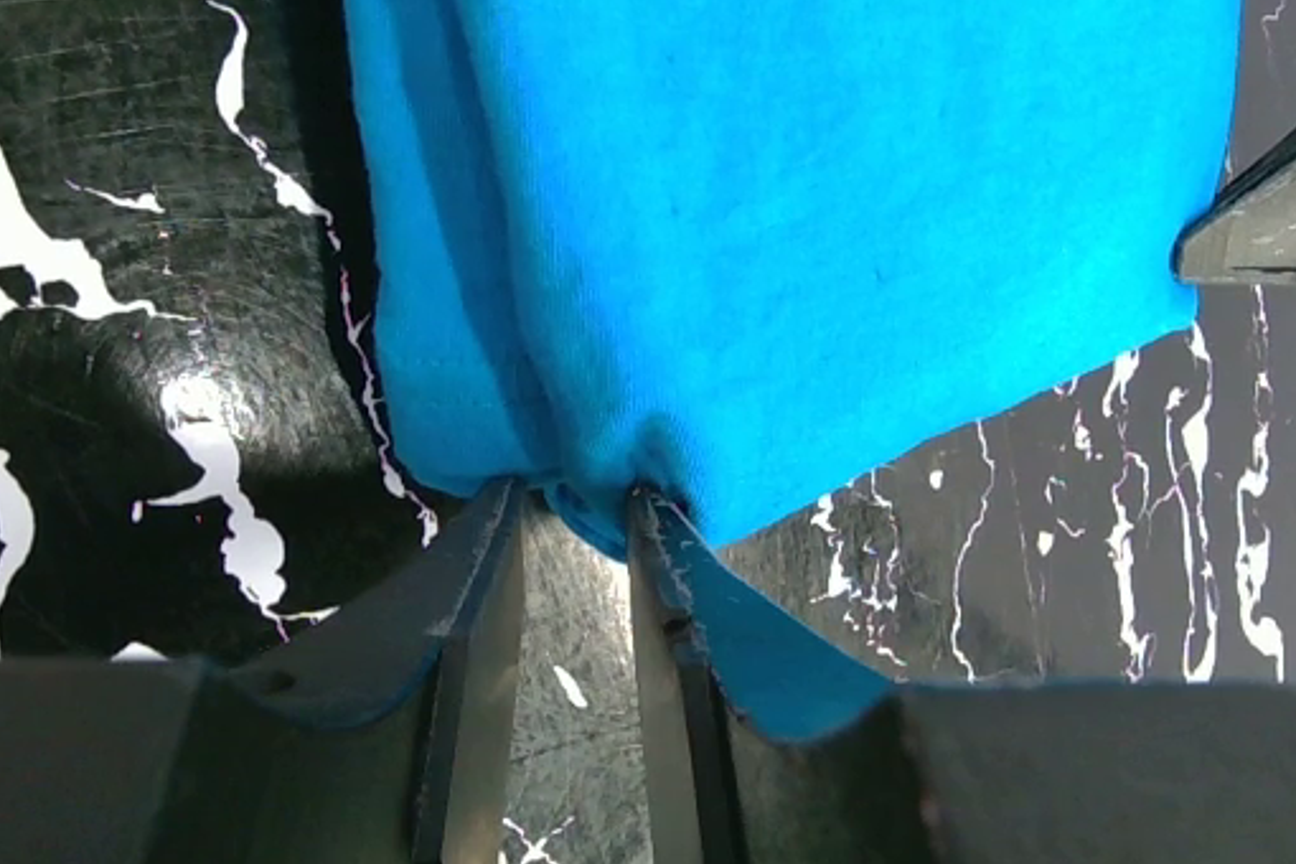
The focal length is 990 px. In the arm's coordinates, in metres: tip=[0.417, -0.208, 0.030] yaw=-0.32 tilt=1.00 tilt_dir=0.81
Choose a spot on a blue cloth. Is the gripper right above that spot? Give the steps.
Blue cloth: pixel (796, 102)
Going straight down, the gripper lands at: (575, 518)
Gap right in the image ≈ 0.038 m
Gap up in the image ≈ 0.067 m
Image right, in the arm's axes = (cos(yaw), sin(yaw)) = (cos(-0.32), sin(-0.32)) = (0.949, -0.315)
Image up, in the arm's axes = (-sin(yaw), cos(yaw)) = (0.315, 0.949)
Move = gap right × image right + gap up × image up = 0.038 × (0.949, -0.315) + 0.067 × (0.315, 0.949) = (0.057, 0.052) m
Goal = tip + move = (0.417, -0.208) + (0.057, 0.052) = (0.474, -0.156) m
Distance to move = √(0.057² + 0.052²) = 0.077 m
Lined up (within 0.02 m)? 0.077 ≥ 0.02, so no
